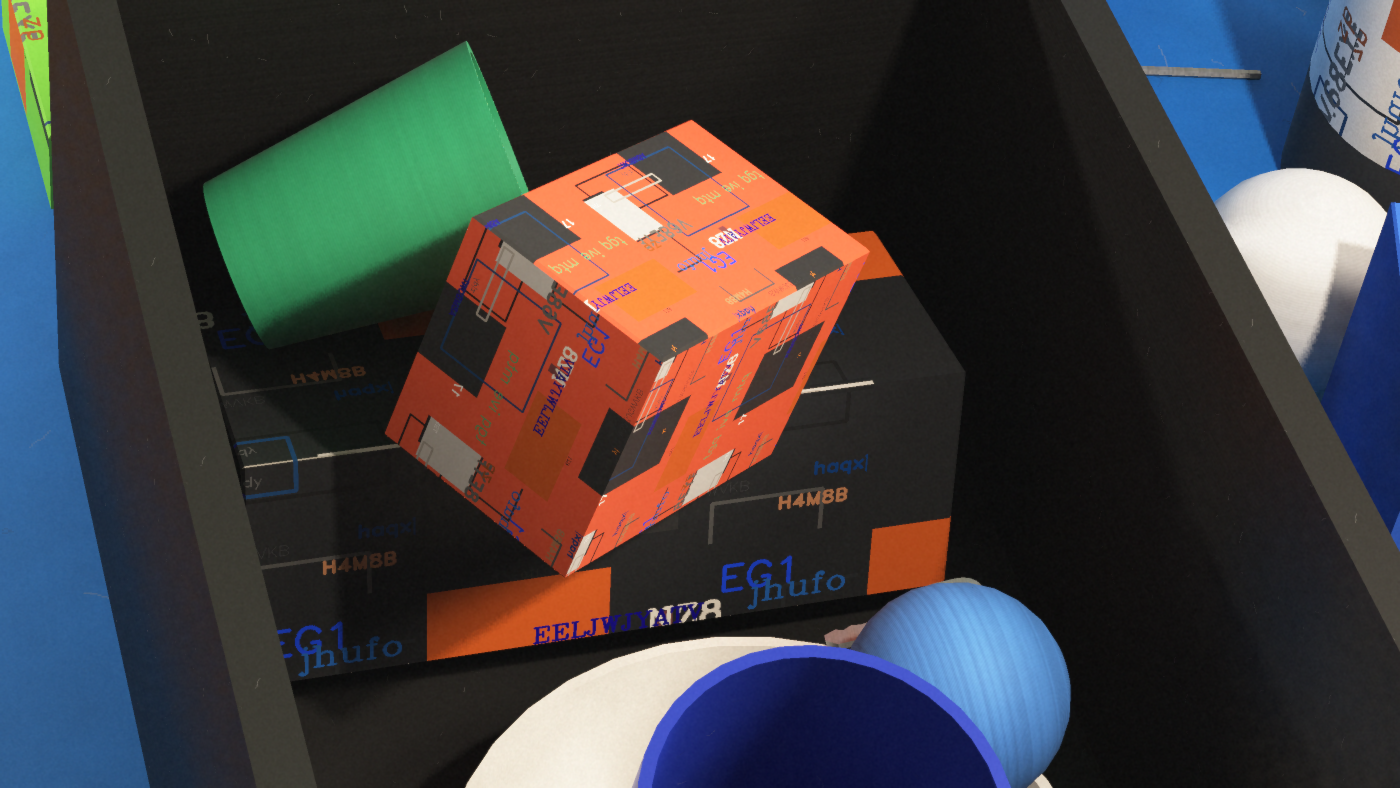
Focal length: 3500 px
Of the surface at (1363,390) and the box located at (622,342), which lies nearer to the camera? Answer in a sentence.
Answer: Measured from the camera, the closer of the surface at (1363,390) and the box located at (622,342) is the box located at (622,342).
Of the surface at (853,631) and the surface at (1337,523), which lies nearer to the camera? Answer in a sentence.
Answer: Measured from the camera, the closer of the surface at (853,631) and the surface at (1337,523) is the surface at (1337,523).
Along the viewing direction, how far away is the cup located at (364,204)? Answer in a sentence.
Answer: The z-distance from the camera to the cup located at (364,204) is 34.5 inches.
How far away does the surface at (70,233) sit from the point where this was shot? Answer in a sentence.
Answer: Looking through the camera, the surface at (70,233) is about 36.3 inches away.
